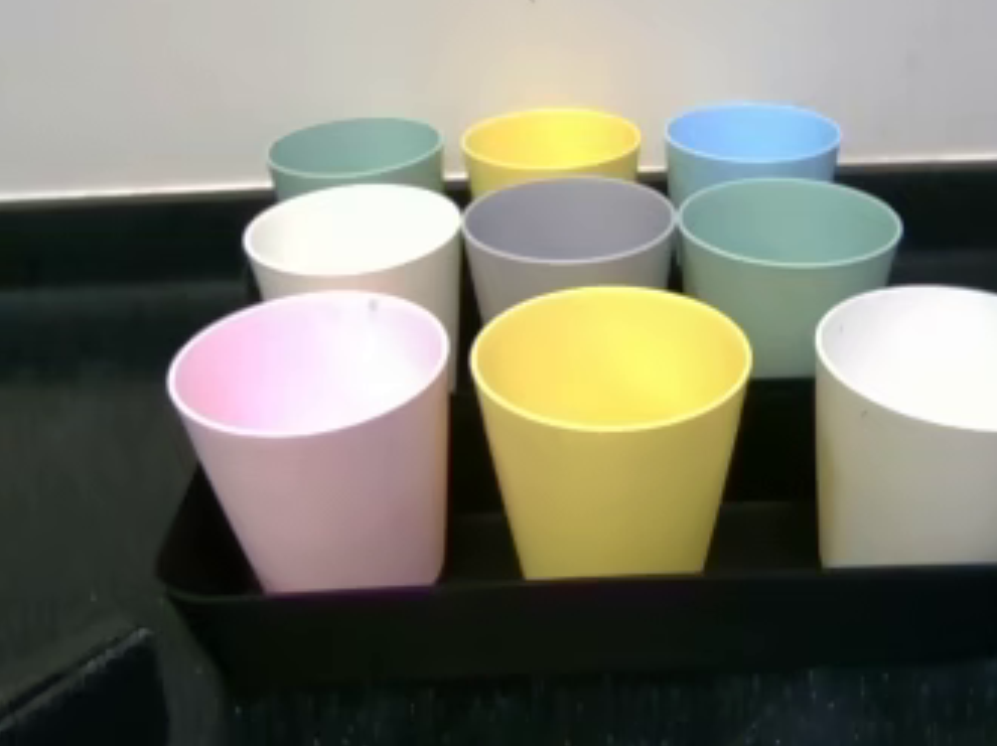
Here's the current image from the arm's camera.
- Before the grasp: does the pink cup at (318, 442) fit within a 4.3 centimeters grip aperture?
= no
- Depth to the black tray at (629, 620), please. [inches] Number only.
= 10.5
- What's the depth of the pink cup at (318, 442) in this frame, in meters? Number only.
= 0.240
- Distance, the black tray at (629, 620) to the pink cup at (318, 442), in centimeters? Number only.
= 9.6
